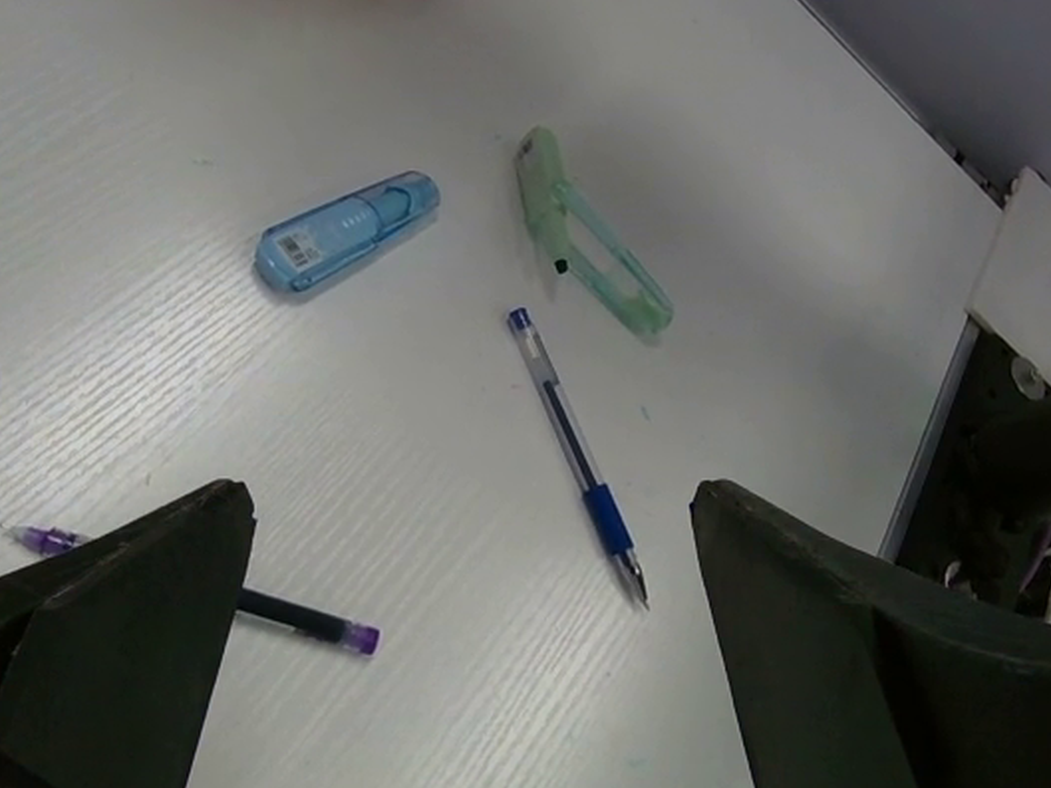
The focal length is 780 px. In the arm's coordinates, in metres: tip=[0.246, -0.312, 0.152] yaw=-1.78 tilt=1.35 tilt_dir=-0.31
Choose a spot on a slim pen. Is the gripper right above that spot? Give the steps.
Slim pen: pixel (332, 626)
Going straight down, the gripper lands at: (324, 614)
Gap right in the picture ~ 0.003 m
Gap up in the picture ~ -0.003 m
Picture right, in the arm's axes = (cos(yaw), sin(yaw)) = (cos(-1.78), sin(-1.78)) = (-0.208, -0.978)
Picture up, in the arm's axes = (-sin(yaw), cos(yaw)) = (0.978, -0.208)
Move = gap right * picture right + gap up * picture up = 0.003 * (-0.208, -0.978) + (-0.003) * (0.978, -0.208) = (-0.004, -0.002) m
New position = tip + move = (0.246, -0.312) + (-0.004, -0.002) = (0.242, -0.314) m
Length of the move = sqrt((-0.004)**2 + (-0.002)**2) = 0.004 m
Lined up (within 0.02 m)? 0.004 < 0.02, so yes
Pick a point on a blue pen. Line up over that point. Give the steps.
Blue pen: pixel (599, 499)
Going straight down, the gripper lands at: (324, 614)
Gap right in the picture ~ 0.109 m
Gap up in the picture ~ 0.055 m
Picture right, in the arm's axes = (cos(yaw), sin(yaw)) = (cos(-1.78), sin(-1.78)) = (-0.208, -0.978)
Picture up, in the arm's axes = (-sin(yaw), cos(yaw)) = (0.978, -0.208)
Move = gap right * picture right + gap up * picture up = 0.109 * (-0.208, -0.978) + 0.055 * (0.978, -0.208) = (0.031, -0.118) m
New position = tip + move = (0.246, -0.312) + (0.031, -0.118) = (0.277, -0.430) m
Length of the move = sqrt(0.031**2 + (-0.118)**2) = 0.122 m
Lined up before the move (within 0.02 m)? 0.122 >= 0.02, so no
